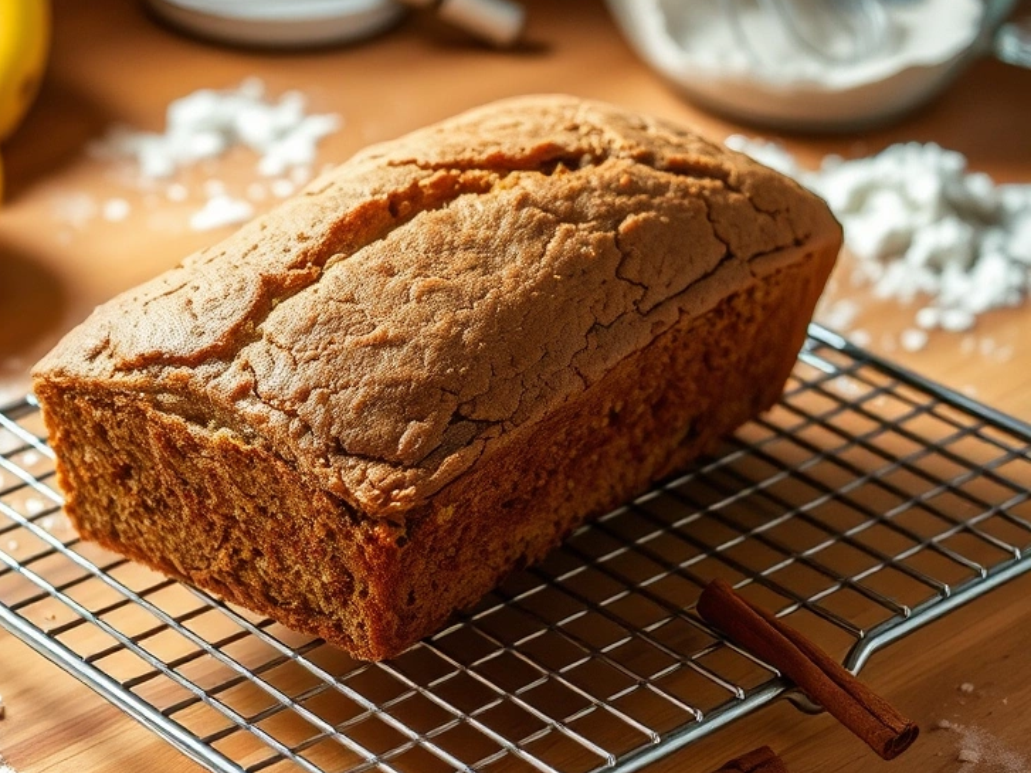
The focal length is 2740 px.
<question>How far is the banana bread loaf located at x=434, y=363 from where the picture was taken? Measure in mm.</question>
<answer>Approximately 697 millimeters.</answer>
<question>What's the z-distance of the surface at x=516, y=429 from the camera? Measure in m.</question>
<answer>Approximately 0.699 meters.</answer>
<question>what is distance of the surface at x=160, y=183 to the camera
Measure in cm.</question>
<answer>Approximately 94.5 centimeters.</answer>
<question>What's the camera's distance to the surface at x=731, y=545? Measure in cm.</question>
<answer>Approximately 74.4 centimeters.</answer>
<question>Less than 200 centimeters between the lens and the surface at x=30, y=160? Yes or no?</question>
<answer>Yes.</answer>
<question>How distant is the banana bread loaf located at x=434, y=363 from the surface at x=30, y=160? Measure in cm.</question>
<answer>Approximately 29.7 centimeters.</answer>
